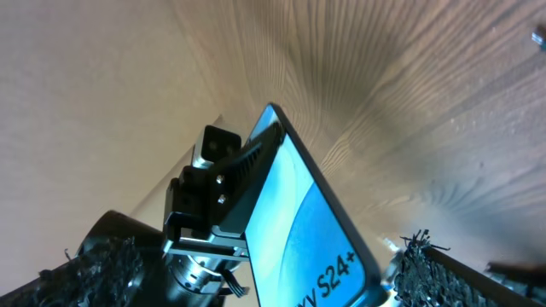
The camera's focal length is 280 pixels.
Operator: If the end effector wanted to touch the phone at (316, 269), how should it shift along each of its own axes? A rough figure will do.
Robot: To get to the phone at (316, 269): 1 inch right, 1 inch down and 1 inch forward.
